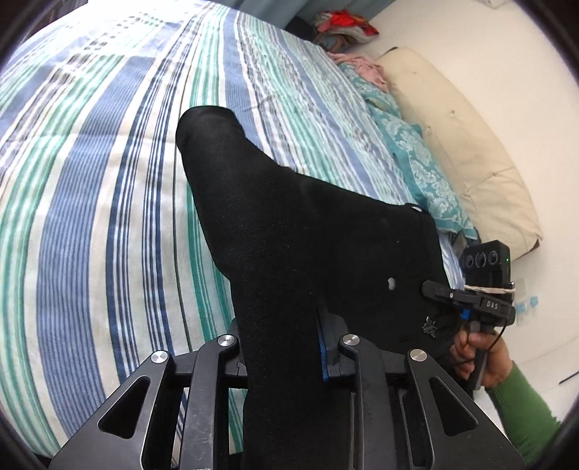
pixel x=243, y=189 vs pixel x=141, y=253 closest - pixel x=243, y=189
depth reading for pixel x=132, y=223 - 156 mm
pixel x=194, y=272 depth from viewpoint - 173 mm
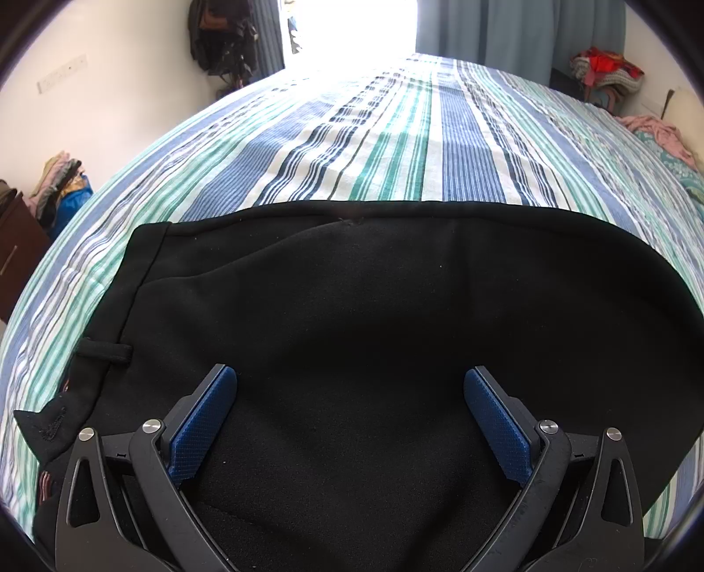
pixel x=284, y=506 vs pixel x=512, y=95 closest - pixel x=284, y=506
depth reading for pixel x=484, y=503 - 67 mm
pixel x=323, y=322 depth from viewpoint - 113 mm
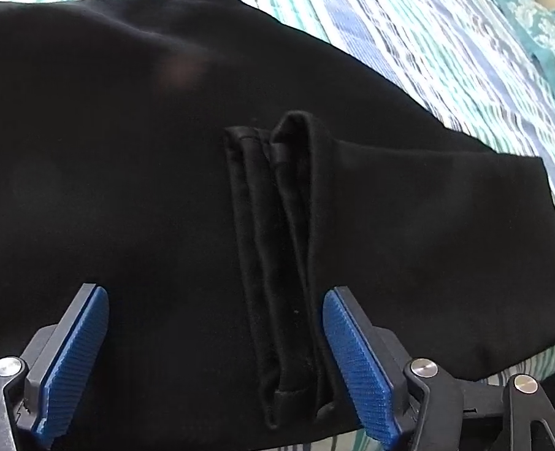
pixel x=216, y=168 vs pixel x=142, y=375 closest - pixel x=142, y=375
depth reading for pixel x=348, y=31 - 322 mm
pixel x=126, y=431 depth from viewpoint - 114 mm
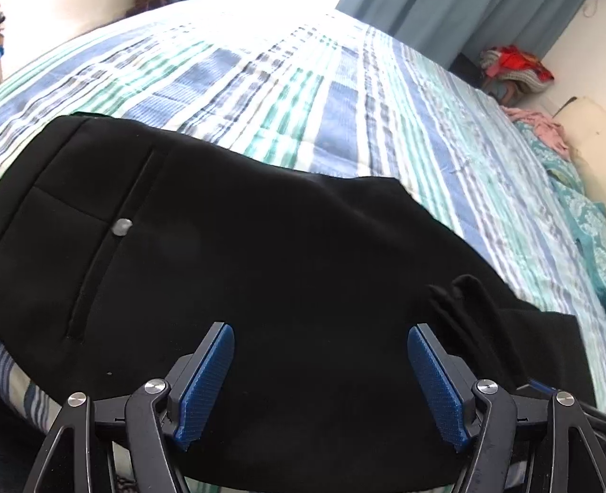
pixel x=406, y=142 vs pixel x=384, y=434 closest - pixel x=384, y=434
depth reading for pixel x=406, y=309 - 189 mm
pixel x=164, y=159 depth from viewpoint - 167 mm
